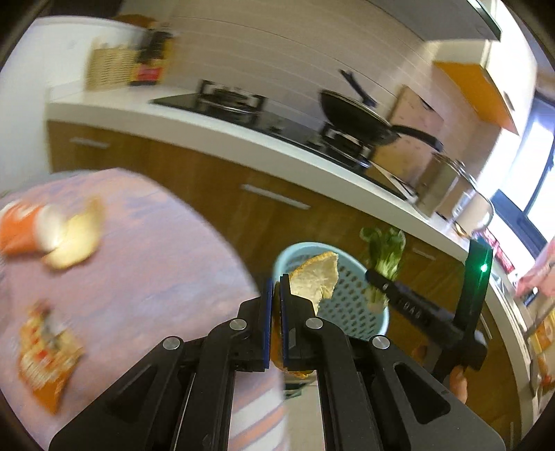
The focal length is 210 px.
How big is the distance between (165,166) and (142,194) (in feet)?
0.41

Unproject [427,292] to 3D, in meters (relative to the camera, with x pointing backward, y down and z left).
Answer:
(-0.715, 0.269, -0.641)

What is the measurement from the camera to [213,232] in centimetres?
30.7

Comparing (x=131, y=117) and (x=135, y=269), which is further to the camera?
(x=131, y=117)

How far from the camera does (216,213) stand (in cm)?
47.5

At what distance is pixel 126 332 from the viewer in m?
0.15

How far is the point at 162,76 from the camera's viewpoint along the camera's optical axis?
65.9 centimetres

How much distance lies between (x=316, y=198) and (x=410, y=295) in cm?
31.8

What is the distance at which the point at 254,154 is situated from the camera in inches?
14.86

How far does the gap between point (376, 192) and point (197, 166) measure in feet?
1.29

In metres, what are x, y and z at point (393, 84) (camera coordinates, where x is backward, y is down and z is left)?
(-0.726, -0.686, -0.548)

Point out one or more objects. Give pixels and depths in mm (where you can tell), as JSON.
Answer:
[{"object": "bok choy", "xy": [385, 250]}, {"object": "orange cup", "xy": [24, 229]}, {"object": "white counter", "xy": [208, 132], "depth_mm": 347}, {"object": "orange snack wrapper", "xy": [45, 357]}, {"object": "pink cloth", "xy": [139, 271], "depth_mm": 209}, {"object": "black wok", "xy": [357, 115], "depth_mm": 511}]

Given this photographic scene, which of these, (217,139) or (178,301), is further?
(217,139)

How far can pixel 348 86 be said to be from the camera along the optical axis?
75.8 cm

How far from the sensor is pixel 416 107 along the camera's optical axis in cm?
75.8

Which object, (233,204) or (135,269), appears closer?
(135,269)

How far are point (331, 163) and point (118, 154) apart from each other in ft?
1.63

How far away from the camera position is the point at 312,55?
26.57 inches
